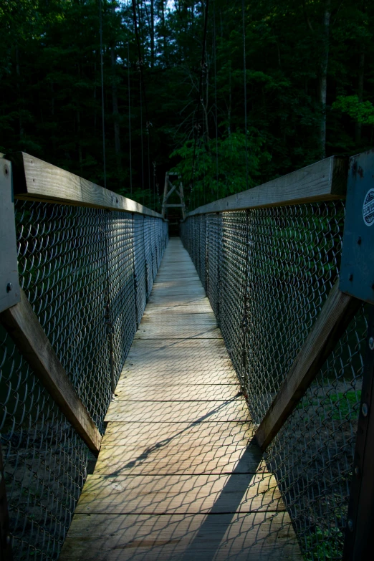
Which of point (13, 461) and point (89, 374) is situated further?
point (13, 461)

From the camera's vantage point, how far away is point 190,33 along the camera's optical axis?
18875 millimetres

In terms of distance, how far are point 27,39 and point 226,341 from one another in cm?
1840

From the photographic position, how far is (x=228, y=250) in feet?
10.3

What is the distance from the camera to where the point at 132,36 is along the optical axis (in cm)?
2162

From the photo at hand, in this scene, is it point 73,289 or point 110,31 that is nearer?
point 73,289

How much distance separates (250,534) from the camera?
4.56 feet

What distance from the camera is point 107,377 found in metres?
2.33

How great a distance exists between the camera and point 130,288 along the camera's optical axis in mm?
3385

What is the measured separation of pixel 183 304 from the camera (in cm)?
493

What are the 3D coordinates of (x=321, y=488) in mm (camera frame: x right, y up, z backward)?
(1365, -2111, -4316)

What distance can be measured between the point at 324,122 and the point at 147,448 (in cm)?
1512

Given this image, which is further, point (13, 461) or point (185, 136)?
point (185, 136)

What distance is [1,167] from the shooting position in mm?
858

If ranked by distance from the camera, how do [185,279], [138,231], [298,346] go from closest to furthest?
1. [298,346]
2. [138,231]
3. [185,279]

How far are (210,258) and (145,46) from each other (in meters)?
25.1

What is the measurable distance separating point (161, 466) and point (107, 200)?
1.27m

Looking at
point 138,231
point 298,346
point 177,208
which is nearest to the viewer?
point 298,346

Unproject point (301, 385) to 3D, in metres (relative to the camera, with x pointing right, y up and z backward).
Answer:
(0.37, -0.33, -1.35)

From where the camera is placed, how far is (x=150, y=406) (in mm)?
2312

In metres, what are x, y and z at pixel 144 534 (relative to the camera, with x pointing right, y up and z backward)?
(-0.14, -0.83, -1.38)

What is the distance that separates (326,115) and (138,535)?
55.4 ft

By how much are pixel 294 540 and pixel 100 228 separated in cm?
157
